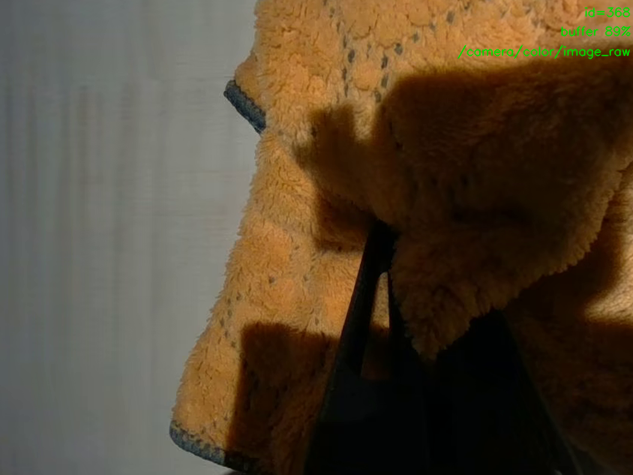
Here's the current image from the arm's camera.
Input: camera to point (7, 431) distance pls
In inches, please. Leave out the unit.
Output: 7.2
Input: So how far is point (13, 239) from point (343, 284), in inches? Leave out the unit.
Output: 4.4
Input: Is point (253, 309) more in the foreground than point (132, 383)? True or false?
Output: true
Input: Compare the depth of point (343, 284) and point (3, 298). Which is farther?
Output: point (3, 298)
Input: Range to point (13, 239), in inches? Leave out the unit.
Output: 6.5
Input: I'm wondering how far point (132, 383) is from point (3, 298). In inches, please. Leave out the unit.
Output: 2.1
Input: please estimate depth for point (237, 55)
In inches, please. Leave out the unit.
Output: 4.9
